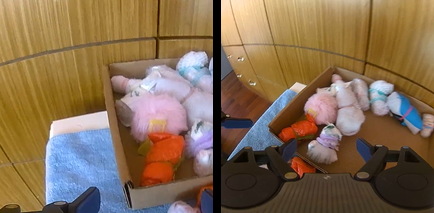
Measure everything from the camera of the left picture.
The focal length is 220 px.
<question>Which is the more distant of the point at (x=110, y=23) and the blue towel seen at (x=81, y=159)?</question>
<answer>point at (x=110, y=23)</answer>
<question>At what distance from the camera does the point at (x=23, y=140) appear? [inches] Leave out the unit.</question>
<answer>18.1</answer>
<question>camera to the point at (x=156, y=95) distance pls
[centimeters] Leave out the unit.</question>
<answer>28.6</answer>
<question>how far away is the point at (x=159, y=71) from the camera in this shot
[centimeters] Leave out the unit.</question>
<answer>33.9</answer>
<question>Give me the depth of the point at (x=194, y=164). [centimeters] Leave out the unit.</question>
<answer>21.8</answer>
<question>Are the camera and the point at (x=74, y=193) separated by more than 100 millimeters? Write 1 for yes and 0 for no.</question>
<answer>1</answer>
